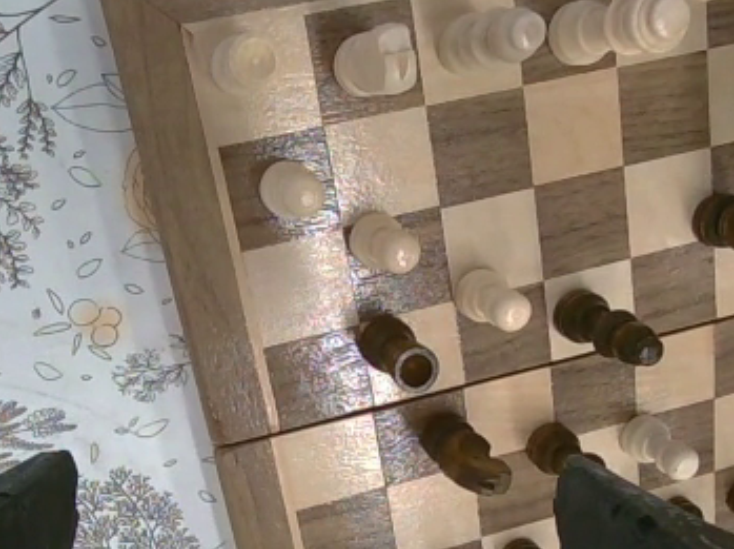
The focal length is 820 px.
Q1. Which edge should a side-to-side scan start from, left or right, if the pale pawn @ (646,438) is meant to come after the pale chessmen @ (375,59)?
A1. left

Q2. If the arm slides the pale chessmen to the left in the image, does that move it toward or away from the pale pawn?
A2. away from

